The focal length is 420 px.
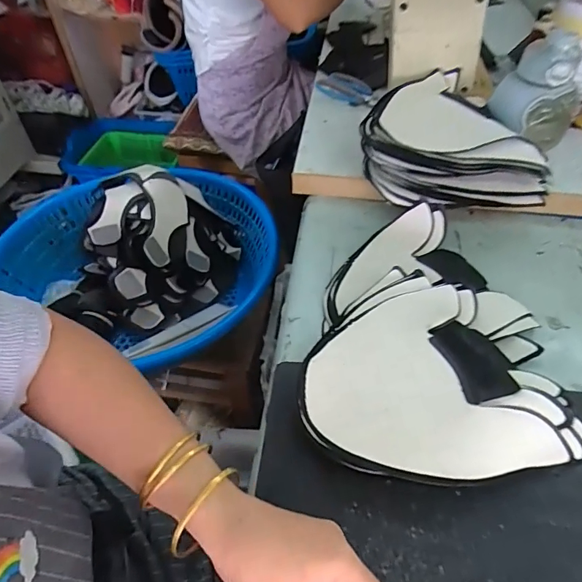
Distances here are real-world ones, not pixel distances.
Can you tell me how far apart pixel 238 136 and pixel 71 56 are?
160.7 cm

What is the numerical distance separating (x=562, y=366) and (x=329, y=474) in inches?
11.32

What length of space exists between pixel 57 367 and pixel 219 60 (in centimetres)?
98.4

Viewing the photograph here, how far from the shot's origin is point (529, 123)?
59.1 cm

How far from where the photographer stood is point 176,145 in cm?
116.2

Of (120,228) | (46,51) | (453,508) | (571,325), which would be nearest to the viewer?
(453,508)

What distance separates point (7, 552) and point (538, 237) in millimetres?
649

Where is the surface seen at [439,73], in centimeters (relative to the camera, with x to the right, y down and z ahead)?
(23.7, -34.7, 66.1)

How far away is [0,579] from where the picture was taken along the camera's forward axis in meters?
0.196

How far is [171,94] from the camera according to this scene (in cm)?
193.7

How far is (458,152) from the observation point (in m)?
0.516

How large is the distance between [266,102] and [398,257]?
2.383ft

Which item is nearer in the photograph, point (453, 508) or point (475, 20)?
point (453, 508)

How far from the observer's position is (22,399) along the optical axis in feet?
1.014

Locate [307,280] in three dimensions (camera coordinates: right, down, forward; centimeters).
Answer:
(2.2, -1.3, 54.0)

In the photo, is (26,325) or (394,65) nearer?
(26,325)

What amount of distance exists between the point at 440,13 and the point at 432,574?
705 millimetres

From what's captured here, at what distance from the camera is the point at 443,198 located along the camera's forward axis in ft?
1.822

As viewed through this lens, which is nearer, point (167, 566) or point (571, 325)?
point (167, 566)

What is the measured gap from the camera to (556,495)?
0.342 metres

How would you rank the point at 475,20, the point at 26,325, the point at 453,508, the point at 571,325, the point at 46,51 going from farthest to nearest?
1. the point at 46,51
2. the point at 475,20
3. the point at 571,325
4. the point at 453,508
5. the point at 26,325

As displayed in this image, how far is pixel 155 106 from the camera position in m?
2.071

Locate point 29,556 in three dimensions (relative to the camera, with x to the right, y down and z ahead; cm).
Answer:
(-13.1, 13.3, 21.7)
